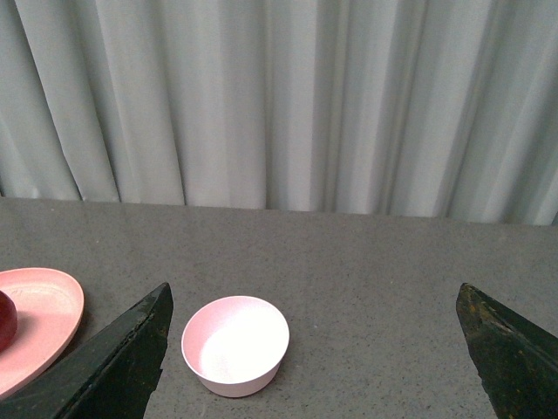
Q1. the bowl, width
[inches] Just the number.
A1. 4.7

Q2. camera to the bowl distance pls
[inches] Just the number.
A2. 17.3

